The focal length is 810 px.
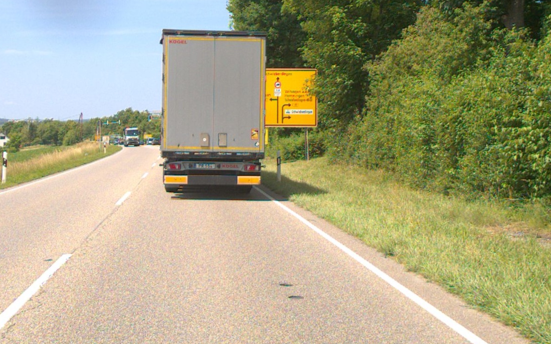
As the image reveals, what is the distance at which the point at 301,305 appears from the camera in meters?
7.55

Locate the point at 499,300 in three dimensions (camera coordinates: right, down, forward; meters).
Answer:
(2.03, 1.11, 7.59)

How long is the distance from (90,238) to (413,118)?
1267 cm

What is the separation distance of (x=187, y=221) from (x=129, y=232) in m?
2.05

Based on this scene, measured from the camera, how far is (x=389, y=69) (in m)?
26.5

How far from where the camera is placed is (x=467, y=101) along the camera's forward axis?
60.5 ft

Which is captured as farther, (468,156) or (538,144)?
(468,156)

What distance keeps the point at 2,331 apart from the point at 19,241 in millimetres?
5865

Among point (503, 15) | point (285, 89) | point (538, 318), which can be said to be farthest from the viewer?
point (285, 89)

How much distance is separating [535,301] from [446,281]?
62.8 inches

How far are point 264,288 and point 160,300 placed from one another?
1.23 metres

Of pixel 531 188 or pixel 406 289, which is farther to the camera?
pixel 531 188

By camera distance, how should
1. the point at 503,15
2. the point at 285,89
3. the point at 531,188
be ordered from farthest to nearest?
the point at 285,89 → the point at 503,15 → the point at 531,188

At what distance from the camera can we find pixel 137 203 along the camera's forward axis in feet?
60.3

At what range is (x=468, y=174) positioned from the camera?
1746 cm

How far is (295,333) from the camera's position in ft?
21.4

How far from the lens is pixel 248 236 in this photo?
505 inches

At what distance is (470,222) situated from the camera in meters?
14.3

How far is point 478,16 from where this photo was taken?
21.2 m

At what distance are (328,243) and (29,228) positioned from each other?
207 inches

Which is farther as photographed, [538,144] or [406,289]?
[538,144]

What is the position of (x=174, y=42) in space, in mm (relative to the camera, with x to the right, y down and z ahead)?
(-2369, -2921, 18770)

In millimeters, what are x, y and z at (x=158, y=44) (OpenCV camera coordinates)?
(-2746, -2869, 18783)
